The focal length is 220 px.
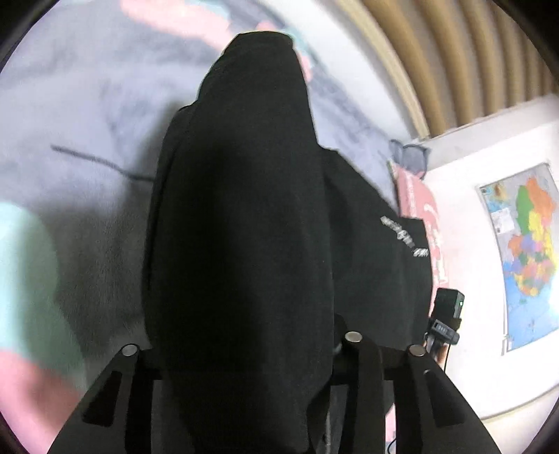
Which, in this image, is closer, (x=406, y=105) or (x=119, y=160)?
(x=119, y=160)

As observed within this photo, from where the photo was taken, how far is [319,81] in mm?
473

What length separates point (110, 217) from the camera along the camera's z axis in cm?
9.7

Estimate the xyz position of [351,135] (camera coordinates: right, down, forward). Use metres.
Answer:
(0.211, -0.286, 0.529)

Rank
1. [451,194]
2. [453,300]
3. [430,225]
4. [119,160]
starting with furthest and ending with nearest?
[451,194]
[430,225]
[453,300]
[119,160]

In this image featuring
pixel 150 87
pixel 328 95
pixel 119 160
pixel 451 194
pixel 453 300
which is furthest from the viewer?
pixel 451 194

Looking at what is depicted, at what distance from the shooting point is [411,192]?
69.9cm

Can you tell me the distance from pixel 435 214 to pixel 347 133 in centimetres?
55.0

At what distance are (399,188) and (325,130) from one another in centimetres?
50.6

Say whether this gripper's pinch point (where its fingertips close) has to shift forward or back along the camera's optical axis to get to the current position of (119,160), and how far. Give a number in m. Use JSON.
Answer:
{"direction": "back", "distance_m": 0.028}

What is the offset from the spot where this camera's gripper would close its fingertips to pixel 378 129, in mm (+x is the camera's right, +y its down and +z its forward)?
(434, -494, 623)

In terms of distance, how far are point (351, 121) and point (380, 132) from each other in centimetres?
29.8

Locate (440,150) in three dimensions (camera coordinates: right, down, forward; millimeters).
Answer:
(801, -425, 755)

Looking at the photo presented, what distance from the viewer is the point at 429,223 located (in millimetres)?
667

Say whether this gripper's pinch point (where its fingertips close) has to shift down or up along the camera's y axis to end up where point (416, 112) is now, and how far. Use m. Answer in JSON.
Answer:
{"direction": "up", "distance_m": 0.597}

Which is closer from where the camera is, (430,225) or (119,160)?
(119,160)

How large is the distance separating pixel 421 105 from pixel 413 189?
1.335ft

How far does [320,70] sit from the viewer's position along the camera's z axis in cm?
48.8

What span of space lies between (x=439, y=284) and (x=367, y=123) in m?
0.654

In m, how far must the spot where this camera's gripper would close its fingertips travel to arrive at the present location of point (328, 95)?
0.589

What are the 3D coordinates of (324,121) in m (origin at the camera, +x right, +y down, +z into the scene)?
(0.104, -0.247, 0.402)

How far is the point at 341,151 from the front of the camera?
1.361 feet

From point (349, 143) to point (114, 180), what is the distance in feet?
1.740

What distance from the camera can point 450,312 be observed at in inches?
11.62

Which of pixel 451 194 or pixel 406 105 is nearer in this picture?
pixel 406 105

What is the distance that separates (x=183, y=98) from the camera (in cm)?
14.6

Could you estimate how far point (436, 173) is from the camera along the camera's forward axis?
81.3cm
